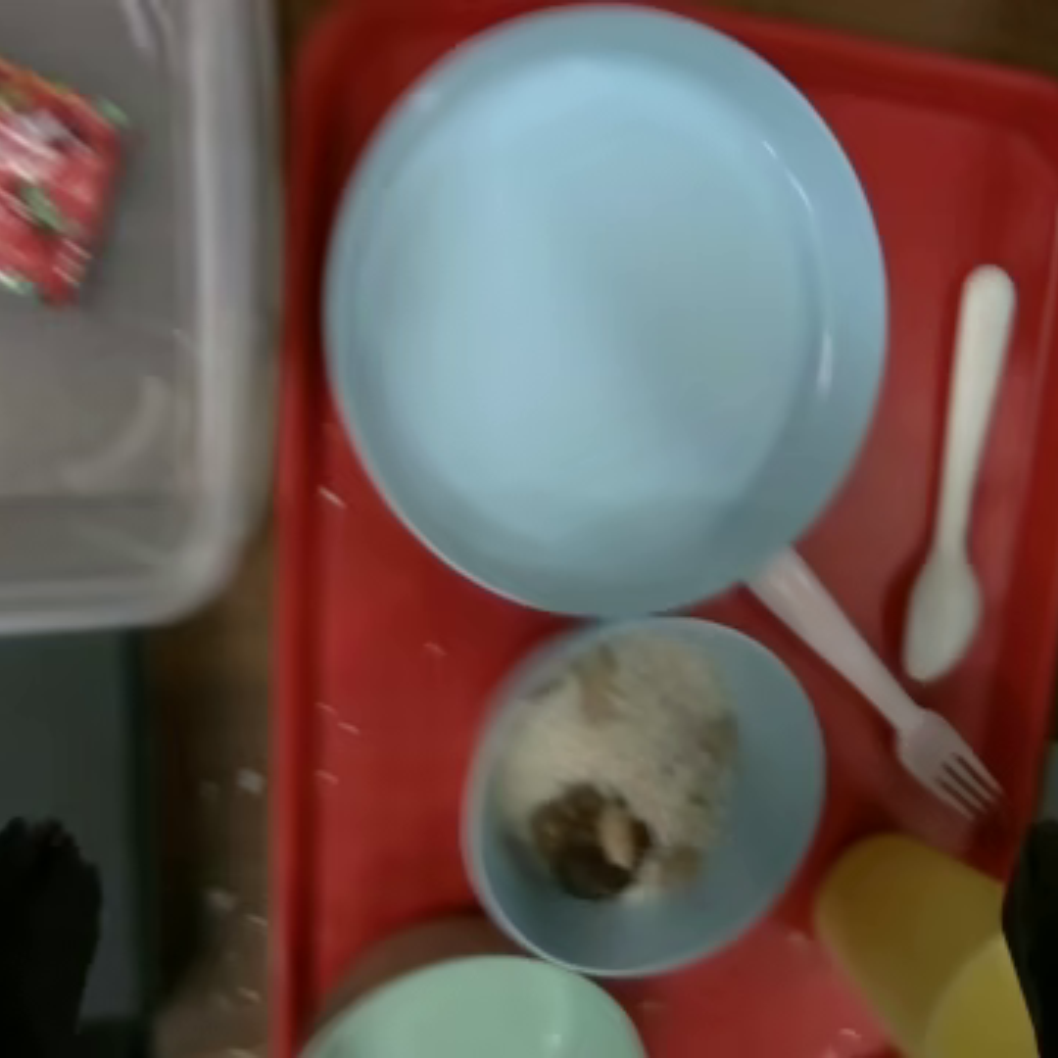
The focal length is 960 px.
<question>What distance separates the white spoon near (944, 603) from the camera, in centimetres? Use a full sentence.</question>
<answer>The depth at the white spoon near (944, 603) is 36.5 cm.</answer>
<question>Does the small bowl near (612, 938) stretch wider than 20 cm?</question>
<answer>no</answer>
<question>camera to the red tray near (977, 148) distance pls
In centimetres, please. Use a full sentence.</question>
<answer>The distance between the lens and the red tray near (977, 148) is 34.4 cm.</answer>
